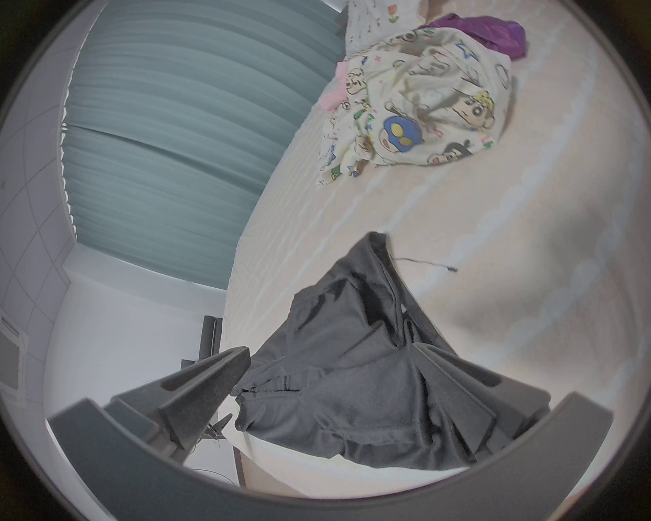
<question>The surface at (433, 223) — depth? Report lengths in mm.</question>
<answer>145</answer>
<question>What is the depth value of the surface at (355, 224)? Report lengths in mm.</question>
<answer>237</answer>
<question>Depth reading at the surface at (319, 406)? Report lengths in mm.</question>
<answer>177</answer>
<question>Which one is deeper in the image, the surface at (198, 312) or the surface at (373, 194)?</question>
<answer>surface at (198, 312)</answer>
<question>Could you estimate how far the surface at (255, 209) is from the camera? Report lengths in mm.</question>
<answer>1193</answer>
<question>What's the distance between the surface at (319, 406) and the surface at (198, 312)? Report lengths in mm.</question>
<answer>2599</answer>
<question>How far does the surface at (346, 104) lie from the point of view of this shot? Report lengths in mm.</question>
<answer>239</answer>
